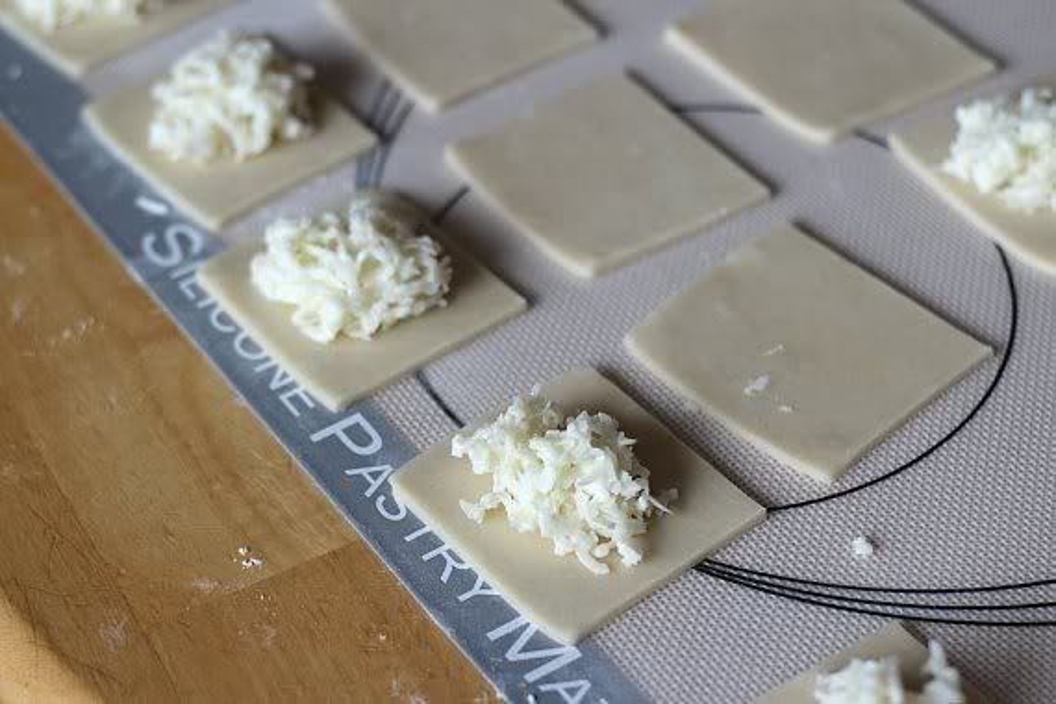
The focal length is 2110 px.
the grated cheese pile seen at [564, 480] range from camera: 58.1 centimetres.
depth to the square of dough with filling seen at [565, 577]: 58.3 centimetres.
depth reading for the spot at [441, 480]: 60.8 centimetres.
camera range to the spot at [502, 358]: 65.1 centimetres.
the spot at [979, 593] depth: 58.0 centimetres.
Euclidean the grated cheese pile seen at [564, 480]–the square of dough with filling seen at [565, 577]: 2.7 centimetres.
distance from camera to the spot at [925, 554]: 58.9 centimetres.
